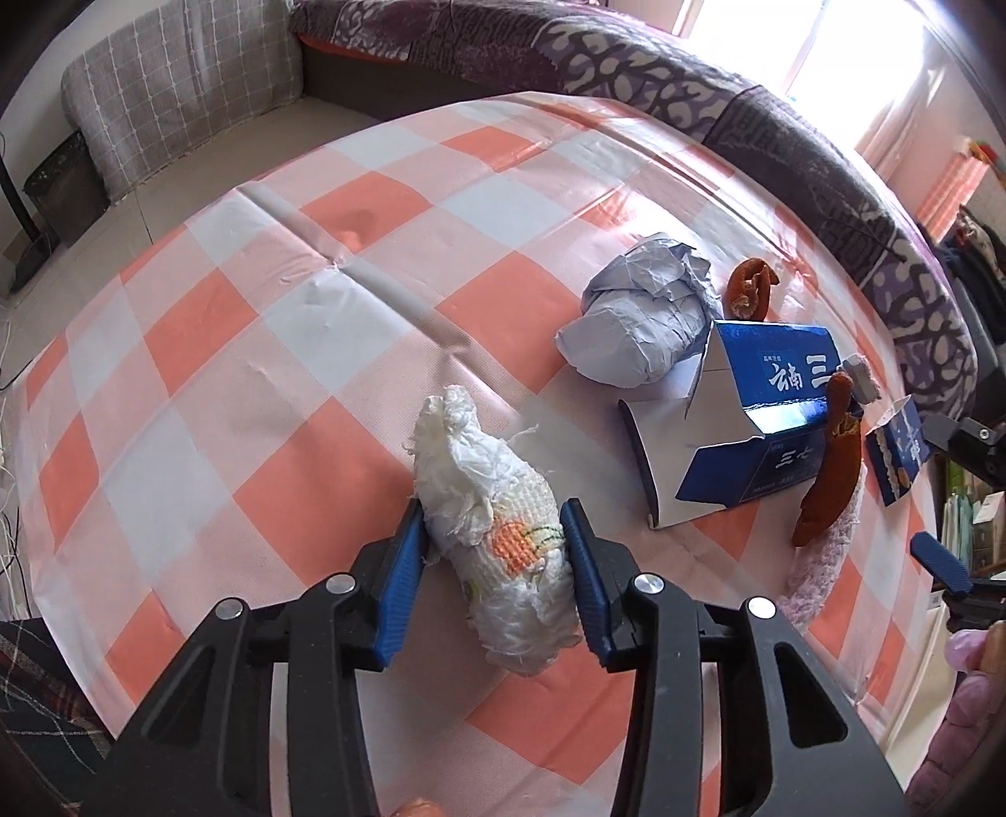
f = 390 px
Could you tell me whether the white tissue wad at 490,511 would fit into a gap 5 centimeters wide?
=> Yep
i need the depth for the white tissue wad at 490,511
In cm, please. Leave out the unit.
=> 10.1
